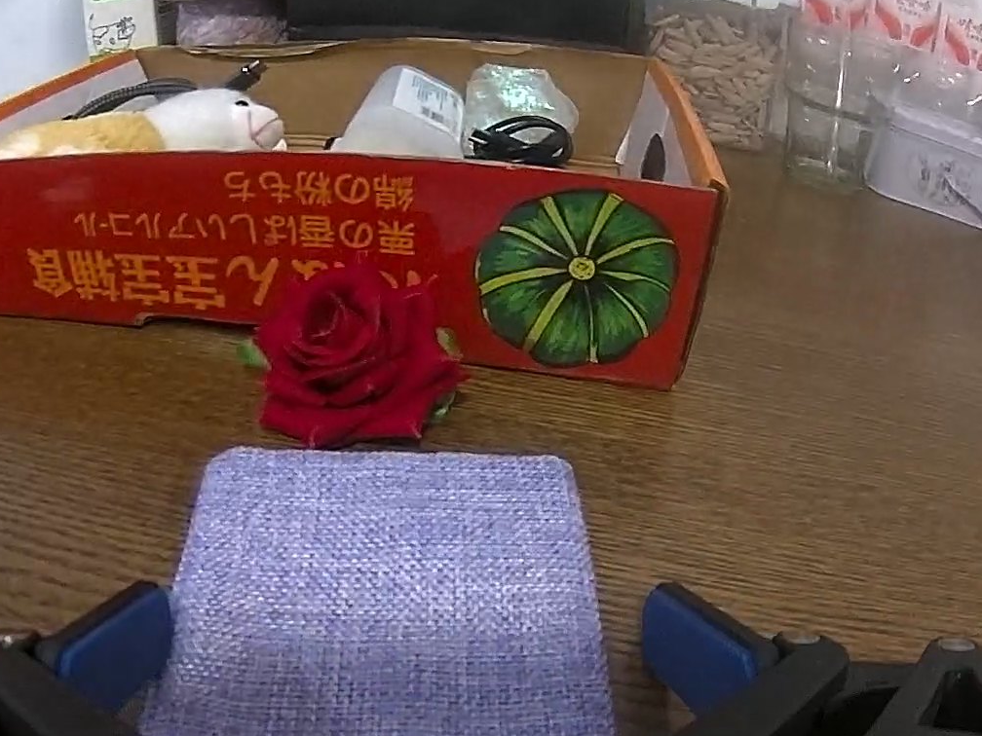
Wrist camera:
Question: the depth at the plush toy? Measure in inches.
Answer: 11.4

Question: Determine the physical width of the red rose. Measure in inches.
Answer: 1.9

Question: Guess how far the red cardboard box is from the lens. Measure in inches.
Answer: 8.1

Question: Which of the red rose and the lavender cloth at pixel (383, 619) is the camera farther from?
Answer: red rose

